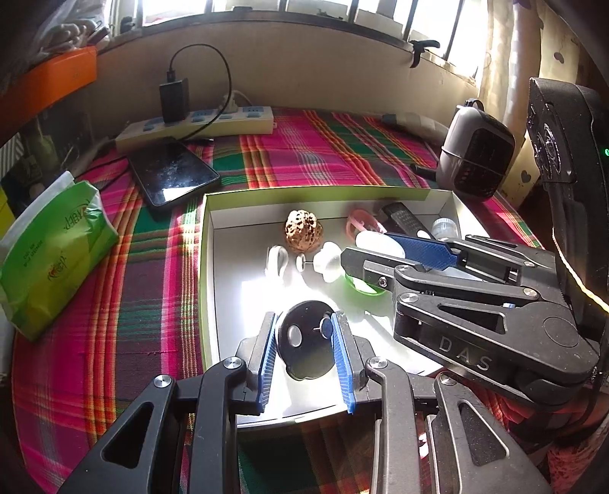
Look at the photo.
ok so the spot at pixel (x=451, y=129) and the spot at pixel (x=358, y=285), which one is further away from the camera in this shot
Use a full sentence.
Looking at the spot at pixel (x=451, y=129) and the spot at pixel (x=358, y=285), the one further back is the spot at pixel (x=451, y=129).
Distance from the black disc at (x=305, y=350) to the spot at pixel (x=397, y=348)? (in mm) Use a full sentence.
Between the spot at pixel (x=397, y=348) and the black disc at (x=305, y=350), the distance is 70 mm.
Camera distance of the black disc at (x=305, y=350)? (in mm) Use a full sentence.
In camera coordinates, the black disc at (x=305, y=350) has a depth of 105 mm.
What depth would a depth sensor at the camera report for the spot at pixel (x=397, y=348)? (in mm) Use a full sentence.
The camera sees the spot at pixel (x=397, y=348) at a depth of 137 mm.
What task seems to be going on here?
The gripper seems to be picking up or placing a dark rounded object at a shallow box of small items.
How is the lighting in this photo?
Bright daylight comes through the window at the back, leaving strong glare on the window and parts of the box.
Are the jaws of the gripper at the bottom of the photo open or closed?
They are partly open, with a dark rounded object between the blue-lined tips.
